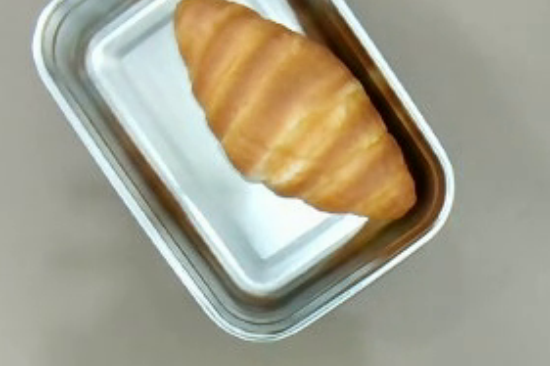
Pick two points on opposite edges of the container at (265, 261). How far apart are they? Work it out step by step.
Real size: about 13.4 cm
Edge pixels: (124, 199), (365, 31)
Size in pixels = sqrt((365 - 124)^2 + (199 - 31)^2) = 294 px
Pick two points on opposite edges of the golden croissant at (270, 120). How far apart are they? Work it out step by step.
Real size: about 6.7 cm
Edge pixels: (223, 149), (348, 73)
Size in pixels = sqrt((348 - 223)^2 + (149 - 73)^2) = 146 px
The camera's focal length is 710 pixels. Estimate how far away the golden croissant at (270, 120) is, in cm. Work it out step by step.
Distance from the camera = focal length * real size / size in pixels = 710 * 6.7 / 146 = 32.6 cm
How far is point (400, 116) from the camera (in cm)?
31.6
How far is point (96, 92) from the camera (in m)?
0.35
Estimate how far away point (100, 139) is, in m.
0.33
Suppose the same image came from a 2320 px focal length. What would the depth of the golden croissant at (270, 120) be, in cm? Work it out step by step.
Distance from the camera = focal length * real size / size in pixels = 2320 * 6.7 / 146 = 106.5 cm
